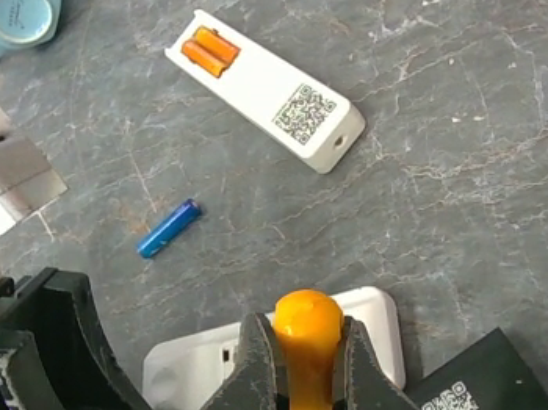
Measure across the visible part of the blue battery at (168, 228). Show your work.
Physical size ~ 4.4 cm
Endpoints: (139, 254), (197, 204)
Size in the image = sqrt((197 - 139)**2 + (254 - 204)**2) = 77 px
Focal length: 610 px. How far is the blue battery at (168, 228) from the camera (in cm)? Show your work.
Distance from the camera = focal length * physical size / size in the image = 610 * 4.4 / 77 = 34.9 cm
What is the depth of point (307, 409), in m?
0.133
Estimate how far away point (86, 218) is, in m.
0.389
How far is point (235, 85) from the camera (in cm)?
33.1
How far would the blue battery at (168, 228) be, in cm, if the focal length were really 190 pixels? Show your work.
Distance from the camera = focal length * physical size / size in the image = 190 * 4.4 / 77 = 10.9 cm
